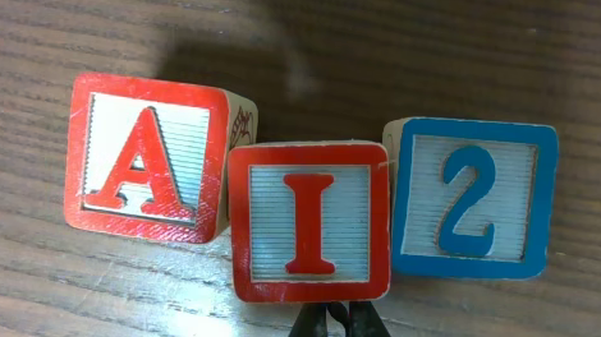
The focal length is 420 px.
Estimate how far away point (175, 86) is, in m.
0.08
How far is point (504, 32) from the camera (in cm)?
10.4
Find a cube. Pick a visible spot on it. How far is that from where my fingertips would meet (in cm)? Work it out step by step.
Where the fingertips would meet: pixel (326, 328), depth ≈ 9.5 cm
Cube: pixel (156, 129), depth ≈ 7.7 cm
Ahead = object depth − fingertip depth = 7.7 − 9.5 = -1.8 cm
Right of the fingertips ≈ -3.2 cm
Down from the fingertips ≈ -4.4 cm
Distance = √(ahead² + right² + down²) = √((-1.8)² + (-3.2)² + (-4.4)²) = 5.7 cm
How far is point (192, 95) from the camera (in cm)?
7.6
